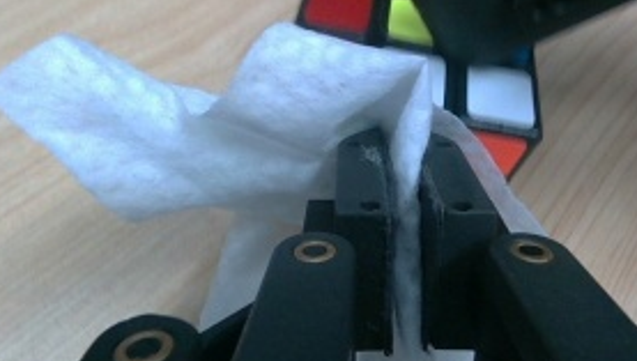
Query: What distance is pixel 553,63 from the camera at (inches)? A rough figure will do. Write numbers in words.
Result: seven inches
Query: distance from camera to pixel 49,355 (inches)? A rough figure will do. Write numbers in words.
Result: five inches
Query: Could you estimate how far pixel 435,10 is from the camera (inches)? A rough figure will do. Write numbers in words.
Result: four inches
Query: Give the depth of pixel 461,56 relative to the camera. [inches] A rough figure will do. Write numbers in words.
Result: four inches
